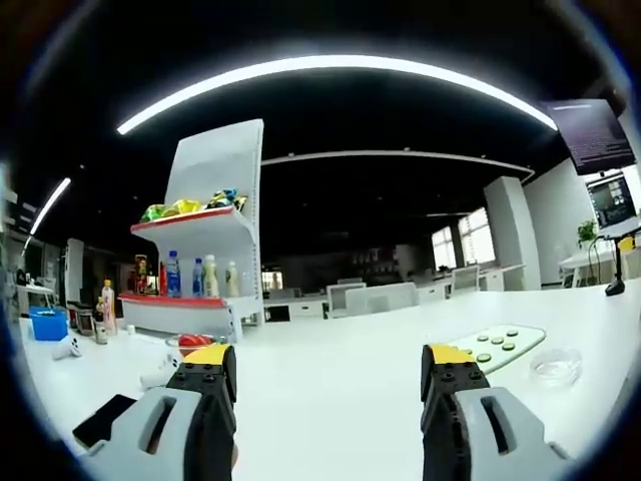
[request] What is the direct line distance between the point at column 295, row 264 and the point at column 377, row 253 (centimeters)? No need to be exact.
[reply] Just about 171cm.
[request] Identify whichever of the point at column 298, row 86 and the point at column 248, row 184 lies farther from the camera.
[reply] I'd go with the point at column 298, row 86.
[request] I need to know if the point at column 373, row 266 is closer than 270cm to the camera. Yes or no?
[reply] No
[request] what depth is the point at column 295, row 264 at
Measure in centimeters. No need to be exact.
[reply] About 426cm from the camera.
